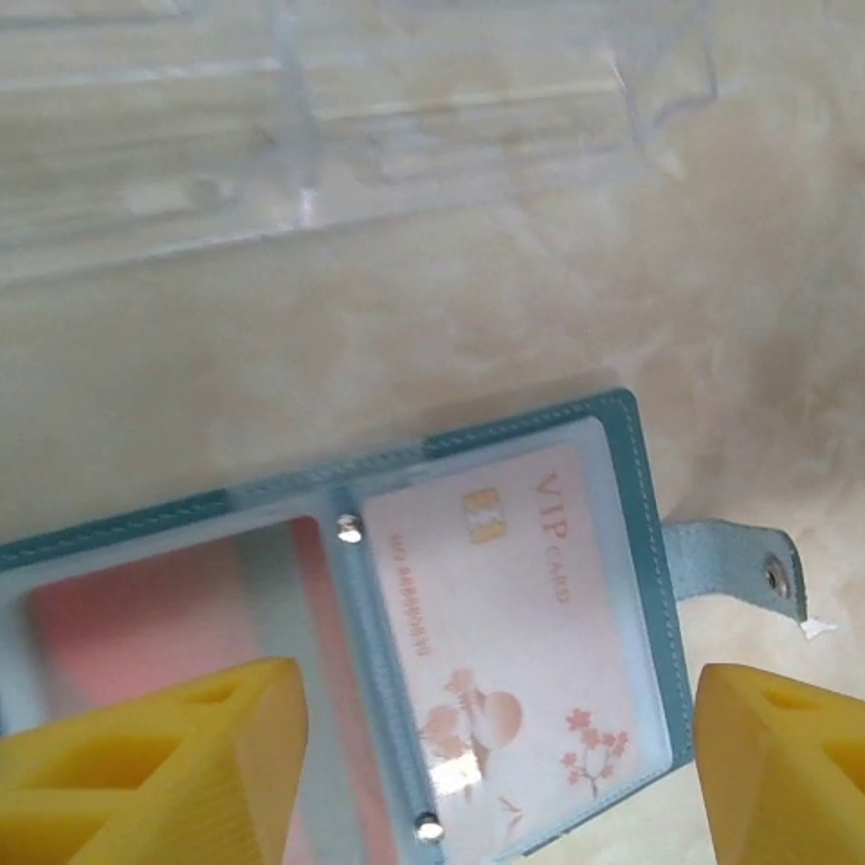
Figure out whether the tray at (291, 163) lies left or right of the hand. Answer: left
How deep is the red card at (164, 613) relative to the fingertips, in the gripper's pointing direction (centimeters)? A rough figure will do. Leave out the unit. Answer: 4
What side-to-side motion aligns the claw with the red card at (164, 613) (centimeters)? A rough figure will do. Leave out the unit. Positive means right. Answer: -6
The tray at (291, 163): does the gripper go up or down in its camera picture to point straight at it? Answer: up
I want to know how far the pale VIP credit card at (525, 613) is from the camera. Give it in centimeters. A rough figure will do. Leave out the unit. Answer: 17
If I'm looking through this camera, how far away is the tray at (291, 163) (centimeters)? A rough figure will do. Leave out the unit. Answer: 16
